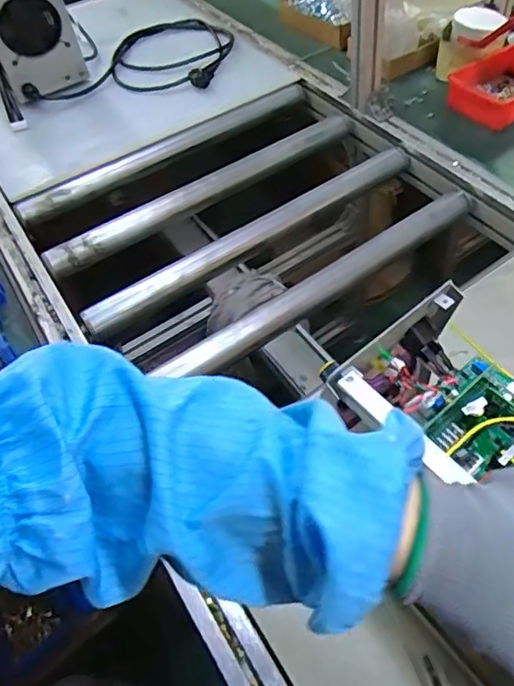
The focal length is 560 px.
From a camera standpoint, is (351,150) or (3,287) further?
(351,150)

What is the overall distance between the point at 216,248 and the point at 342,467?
0.639 metres

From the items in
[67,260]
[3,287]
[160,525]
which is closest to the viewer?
[160,525]

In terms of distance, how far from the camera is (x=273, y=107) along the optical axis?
1068 mm

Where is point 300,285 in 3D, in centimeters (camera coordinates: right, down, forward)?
(6.2, -8.3, 77.2)

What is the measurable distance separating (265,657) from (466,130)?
2.676 ft

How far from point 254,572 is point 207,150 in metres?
0.917

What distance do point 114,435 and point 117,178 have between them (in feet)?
2.726

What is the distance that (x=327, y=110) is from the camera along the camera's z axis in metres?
1.041

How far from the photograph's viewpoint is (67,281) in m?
0.879

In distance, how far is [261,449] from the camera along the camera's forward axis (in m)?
0.257

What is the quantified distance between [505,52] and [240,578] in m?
1.027

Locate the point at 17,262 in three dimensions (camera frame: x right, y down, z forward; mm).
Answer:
(-353, -125, 849)

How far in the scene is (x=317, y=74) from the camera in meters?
1.058

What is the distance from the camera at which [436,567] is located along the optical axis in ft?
0.797

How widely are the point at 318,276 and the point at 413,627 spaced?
0.441 metres

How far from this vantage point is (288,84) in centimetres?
106.3

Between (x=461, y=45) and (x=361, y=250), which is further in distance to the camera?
(x=461, y=45)

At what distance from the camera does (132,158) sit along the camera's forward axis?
1.000 m

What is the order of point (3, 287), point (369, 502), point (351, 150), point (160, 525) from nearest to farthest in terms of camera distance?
point (369, 502)
point (160, 525)
point (3, 287)
point (351, 150)

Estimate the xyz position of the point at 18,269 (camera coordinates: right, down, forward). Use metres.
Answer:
(-0.343, -0.112, 0.829)

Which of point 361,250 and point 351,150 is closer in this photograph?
point 361,250

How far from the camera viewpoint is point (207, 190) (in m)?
0.933
